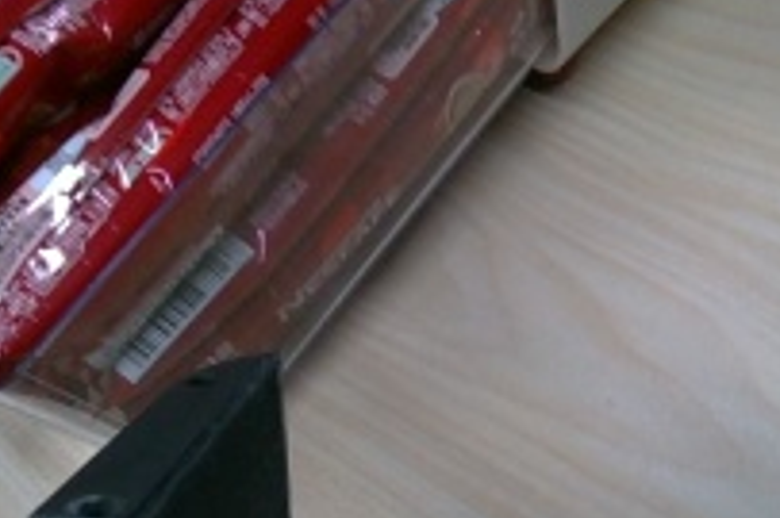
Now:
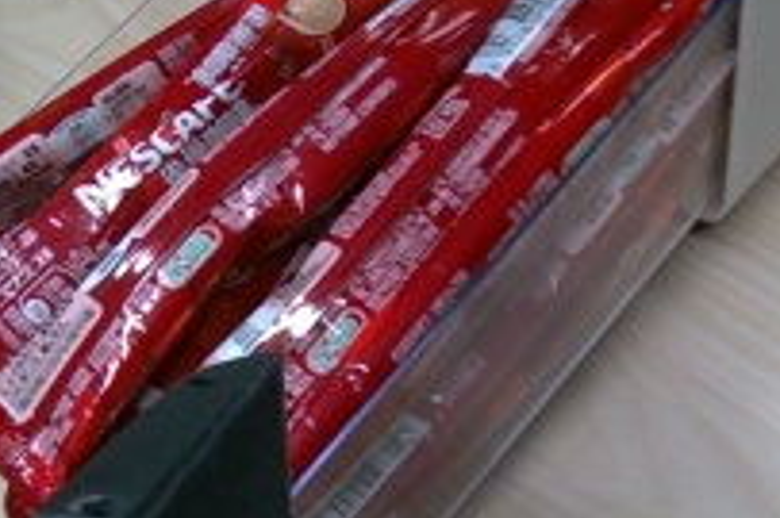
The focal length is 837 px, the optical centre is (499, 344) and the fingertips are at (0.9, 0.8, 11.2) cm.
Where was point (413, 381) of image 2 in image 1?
[221, 189]
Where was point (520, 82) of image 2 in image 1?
out of view
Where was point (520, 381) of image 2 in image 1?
[352, 212]
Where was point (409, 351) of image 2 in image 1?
[210, 153]
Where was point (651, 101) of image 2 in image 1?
out of view
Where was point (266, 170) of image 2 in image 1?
out of view
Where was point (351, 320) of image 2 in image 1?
[162, 138]
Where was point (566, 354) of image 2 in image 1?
[404, 195]
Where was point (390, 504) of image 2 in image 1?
[220, 329]
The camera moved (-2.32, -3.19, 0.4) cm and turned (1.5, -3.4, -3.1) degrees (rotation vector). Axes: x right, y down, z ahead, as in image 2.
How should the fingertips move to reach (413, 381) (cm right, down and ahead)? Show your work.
In image 1: (221, 189)
Lens distortion: small
With the camera's turn undone = (221, 189) rotated by (-1.5, 3.4, 3.1) degrees = (284, 201)
Shift in y = 201 − 381 = -180 px
Pixels from centre = 201 − 344 = -143 px
Depth = (focal length × move down − pixels from centre × move ahead) ÷ shift = (837 × (-3.19) − (-143) × 0.4) ÷ (-180) = (-2670.03 − (-57.2)) ÷ (-180) = -2612.83 ÷ (-180) = 14.5 cm
Right of the camera = (x − centre x) × depth ÷ focal length = (413 − 499) × 14.5 ÷ 837 = -1.5 cm
Down from the camera = (y − centre y) × depth ÷ focal length = (381 − 344) × 14.5 ÷ 837 = 0.6 cm
From the fingertips = (right, down, depth) − fingertips = (-1.5, 0.6, 14.5) − (0.9, 0.8, 11.2) = (-2.4, -0.2, 3.3) cm
Would the fingertips close on that exact spot? no
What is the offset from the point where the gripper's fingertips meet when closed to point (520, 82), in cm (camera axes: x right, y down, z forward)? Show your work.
In image 1: out of view, so can't triangulate
Depth ≈ 15.9 cm
Right of the camera = (x − centre x) × depth ÷ focal length = (520 − 499) × 15.9 ÷ 837 = 0.4 cm
Down from the camera = (y − centre y) × depth ÷ focal length = (82 − 344) × 15.9 ÷ 837 = -5.0 cm
From the fingertips = (right, down, depth) − fingertips = (0.4, -5.0, 15.9) − (0.9, 0.8, 11.2) = (-0.5, -5.8, 4.7) cm
Would the fingertips close on that exact spot? no
